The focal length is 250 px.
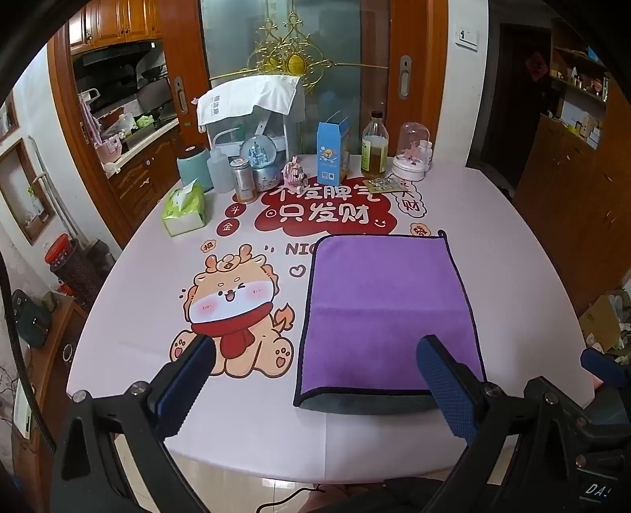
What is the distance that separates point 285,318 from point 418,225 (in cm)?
36.7

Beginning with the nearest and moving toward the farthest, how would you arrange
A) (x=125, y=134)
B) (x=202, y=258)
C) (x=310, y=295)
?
(x=310, y=295) < (x=202, y=258) < (x=125, y=134)

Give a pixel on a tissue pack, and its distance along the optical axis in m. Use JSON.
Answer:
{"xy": [183, 209], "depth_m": 0.515}

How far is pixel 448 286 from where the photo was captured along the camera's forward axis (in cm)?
40.4

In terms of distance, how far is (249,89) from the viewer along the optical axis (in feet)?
1.767

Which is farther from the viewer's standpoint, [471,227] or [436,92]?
[436,92]

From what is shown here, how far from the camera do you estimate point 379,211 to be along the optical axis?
56.9cm

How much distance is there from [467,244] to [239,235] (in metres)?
0.521

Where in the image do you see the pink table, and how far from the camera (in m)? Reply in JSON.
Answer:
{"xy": [514, 258], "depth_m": 0.451}

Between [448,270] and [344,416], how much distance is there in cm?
33.1

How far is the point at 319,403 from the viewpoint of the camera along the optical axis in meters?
0.269

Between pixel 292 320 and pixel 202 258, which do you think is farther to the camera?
pixel 202 258

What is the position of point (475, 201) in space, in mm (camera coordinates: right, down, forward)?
(482, -171, 613)

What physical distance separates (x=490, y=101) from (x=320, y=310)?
3.577 meters

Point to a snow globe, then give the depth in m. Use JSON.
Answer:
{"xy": [259, 160], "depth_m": 0.601}

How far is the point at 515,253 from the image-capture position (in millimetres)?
462

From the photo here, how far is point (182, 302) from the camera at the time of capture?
403 millimetres

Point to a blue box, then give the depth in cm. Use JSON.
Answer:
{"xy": [333, 154], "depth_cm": 58.5}

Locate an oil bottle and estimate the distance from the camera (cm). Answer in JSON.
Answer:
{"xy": [375, 146], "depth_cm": 60.4}

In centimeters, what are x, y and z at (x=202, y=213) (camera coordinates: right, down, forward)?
(-27.5, -10.6, 54.9)

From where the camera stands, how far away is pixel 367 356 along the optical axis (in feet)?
1.071

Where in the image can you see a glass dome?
[412,151]

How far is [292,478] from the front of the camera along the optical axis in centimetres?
21.2
